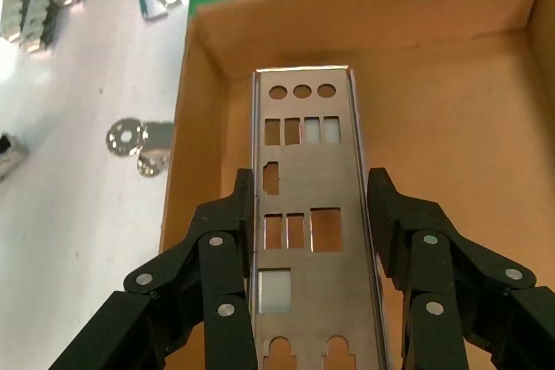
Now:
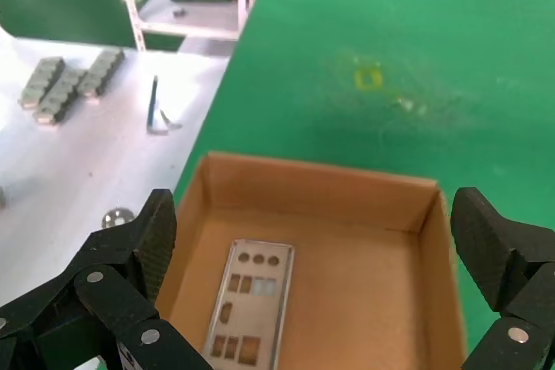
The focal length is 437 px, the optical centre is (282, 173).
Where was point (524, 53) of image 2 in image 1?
out of view
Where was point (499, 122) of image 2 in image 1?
out of view
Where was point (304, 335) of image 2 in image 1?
hidden
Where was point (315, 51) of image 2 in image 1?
out of view
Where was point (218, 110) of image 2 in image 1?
out of view
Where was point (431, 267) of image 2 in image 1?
out of view
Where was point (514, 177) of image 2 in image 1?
out of view
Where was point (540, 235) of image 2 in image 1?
on the gripper
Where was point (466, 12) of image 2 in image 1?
out of view
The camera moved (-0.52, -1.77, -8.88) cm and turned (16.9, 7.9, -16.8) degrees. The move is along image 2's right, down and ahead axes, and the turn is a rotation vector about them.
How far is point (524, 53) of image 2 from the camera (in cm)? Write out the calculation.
Same point in image 1: out of view, so can't triangulate
Depth ≈ 54.4 cm
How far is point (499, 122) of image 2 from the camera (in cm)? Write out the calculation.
Same point in image 1: out of view, so can't triangulate
Depth ≈ 44.9 cm
